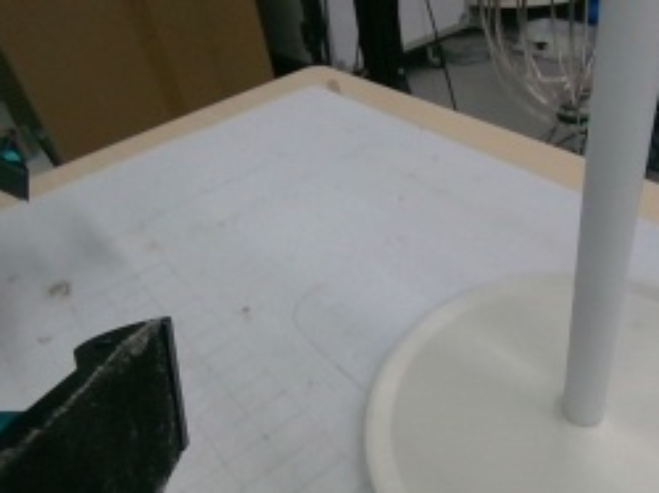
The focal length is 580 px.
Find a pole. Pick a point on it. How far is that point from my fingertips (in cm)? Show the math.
Where the fingertips would meet: at (438, 348), depth: about 11.2 cm
Pole: at (610, 199), depth: about 18.4 cm
Ahead = object depth - fingertip depth = 18.4 - 11.2 = 7.2 cm
Right of the fingertips: about 6.1 cm
Down from the fingertips: about -4.4 cm
Distance = sqrt(ahead^2 + right^2 + down^2) = sqrt(7.2^2 + 6.1^2 + (-4.4)^2) = 10.4 cm
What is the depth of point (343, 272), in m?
0.388
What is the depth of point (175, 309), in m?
0.383
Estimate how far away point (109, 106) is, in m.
1.717
